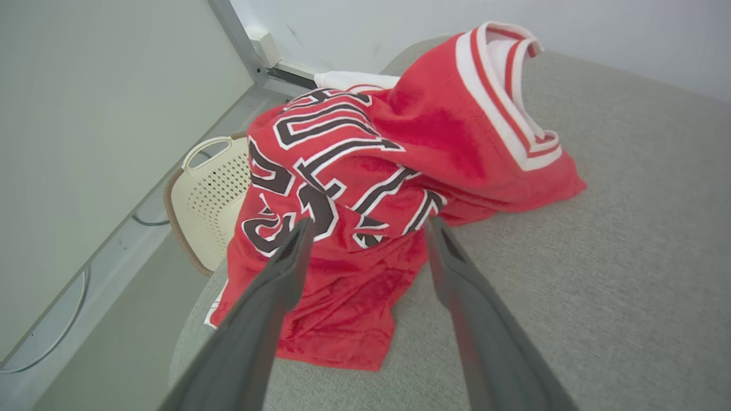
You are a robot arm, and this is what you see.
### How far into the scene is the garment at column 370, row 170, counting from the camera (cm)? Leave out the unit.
13.4

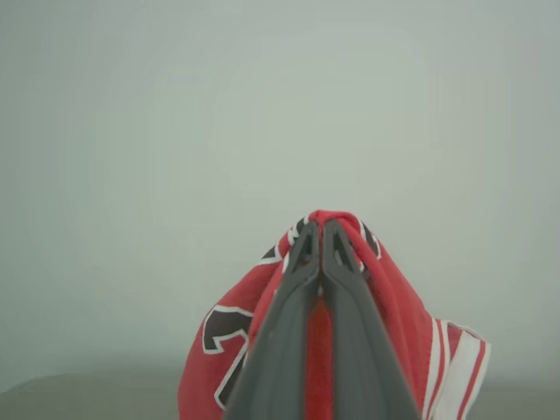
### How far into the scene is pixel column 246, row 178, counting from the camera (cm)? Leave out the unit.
49.8

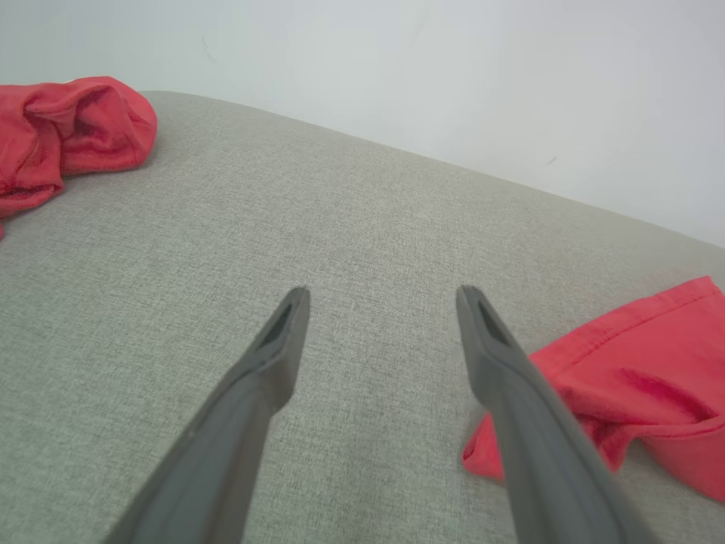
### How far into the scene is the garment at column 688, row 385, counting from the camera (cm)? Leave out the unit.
20.4

